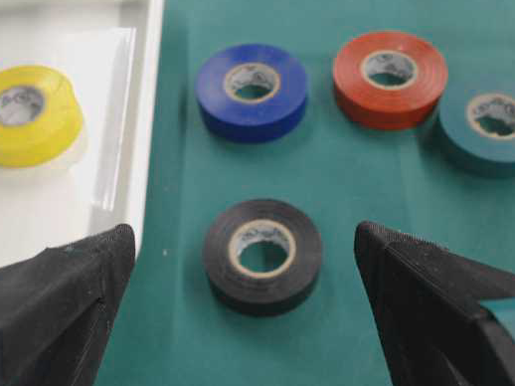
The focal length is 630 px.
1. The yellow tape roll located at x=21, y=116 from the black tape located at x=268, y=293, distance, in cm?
20.7 cm
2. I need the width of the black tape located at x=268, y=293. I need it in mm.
65 mm
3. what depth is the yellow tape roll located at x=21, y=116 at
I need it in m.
0.416 m
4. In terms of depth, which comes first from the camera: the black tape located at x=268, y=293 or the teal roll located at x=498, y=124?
the black tape
